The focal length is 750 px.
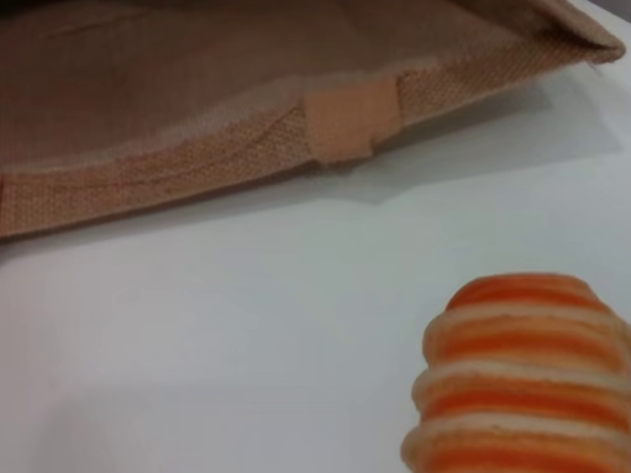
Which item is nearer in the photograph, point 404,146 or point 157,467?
point 157,467

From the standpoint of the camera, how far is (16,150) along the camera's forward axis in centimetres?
31.5

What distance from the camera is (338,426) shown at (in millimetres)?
232

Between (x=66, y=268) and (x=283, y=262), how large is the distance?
0.262 feet

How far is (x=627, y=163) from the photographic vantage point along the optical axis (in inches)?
11.93

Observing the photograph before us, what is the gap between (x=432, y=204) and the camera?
29.3cm

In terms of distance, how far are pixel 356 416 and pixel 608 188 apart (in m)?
0.142

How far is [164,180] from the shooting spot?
0.296 m

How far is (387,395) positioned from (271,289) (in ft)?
0.194

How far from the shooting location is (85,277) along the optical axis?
0.277 m

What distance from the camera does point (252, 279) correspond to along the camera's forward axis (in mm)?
272

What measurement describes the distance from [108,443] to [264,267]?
3.21 inches

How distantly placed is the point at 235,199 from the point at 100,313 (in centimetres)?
6.9

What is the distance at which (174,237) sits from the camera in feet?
0.943

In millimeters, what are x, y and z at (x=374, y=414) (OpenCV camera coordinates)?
(19, 56, 234)

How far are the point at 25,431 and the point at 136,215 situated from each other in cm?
9.3

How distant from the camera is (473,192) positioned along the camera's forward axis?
0.297 metres

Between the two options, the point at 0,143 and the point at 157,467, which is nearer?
the point at 157,467

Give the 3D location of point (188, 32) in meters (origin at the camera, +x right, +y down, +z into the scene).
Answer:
(-0.060, -0.096, 0.360)

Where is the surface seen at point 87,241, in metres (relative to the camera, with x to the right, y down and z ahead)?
(-0.087, 0.002, 0.289)
